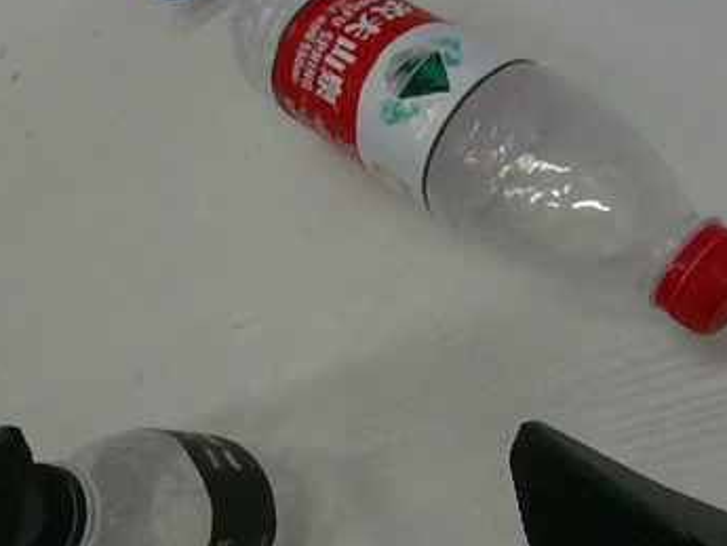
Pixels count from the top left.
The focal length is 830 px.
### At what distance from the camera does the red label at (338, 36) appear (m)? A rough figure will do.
0.31

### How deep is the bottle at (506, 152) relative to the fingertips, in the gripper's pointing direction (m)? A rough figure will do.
0.13

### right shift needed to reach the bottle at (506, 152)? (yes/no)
Yes.

